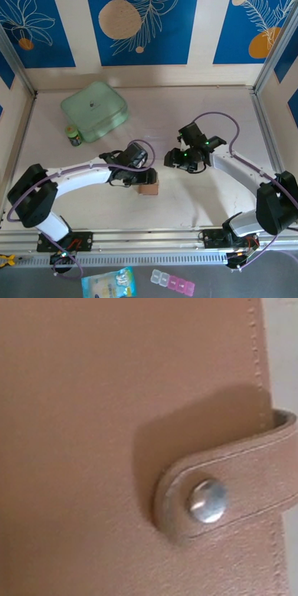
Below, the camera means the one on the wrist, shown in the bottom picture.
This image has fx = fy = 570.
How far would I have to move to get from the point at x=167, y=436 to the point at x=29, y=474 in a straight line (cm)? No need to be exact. Roughly 3 centimetres.
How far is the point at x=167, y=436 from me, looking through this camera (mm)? Roughly 122 millimetres.
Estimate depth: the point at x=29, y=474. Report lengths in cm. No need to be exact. Roughly 11 centimetres.
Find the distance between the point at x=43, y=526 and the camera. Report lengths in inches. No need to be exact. Roughly 5 inches.
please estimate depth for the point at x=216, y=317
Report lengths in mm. Roughly 123 millimetres.
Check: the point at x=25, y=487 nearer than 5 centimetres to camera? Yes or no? No.
